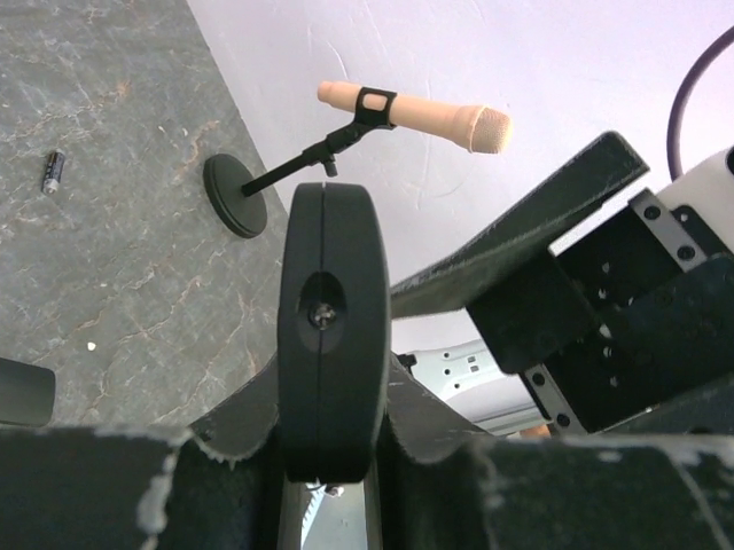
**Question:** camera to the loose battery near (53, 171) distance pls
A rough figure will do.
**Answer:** 0.37 m

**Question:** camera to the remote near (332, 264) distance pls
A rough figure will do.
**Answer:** 0.07 m

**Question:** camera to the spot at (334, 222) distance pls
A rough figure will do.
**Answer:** 0.07 m

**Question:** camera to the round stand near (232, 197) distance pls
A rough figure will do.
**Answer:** 0.61 m

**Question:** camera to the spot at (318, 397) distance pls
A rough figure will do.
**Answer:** 0.07 m

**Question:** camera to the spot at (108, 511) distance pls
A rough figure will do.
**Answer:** 0.03 m

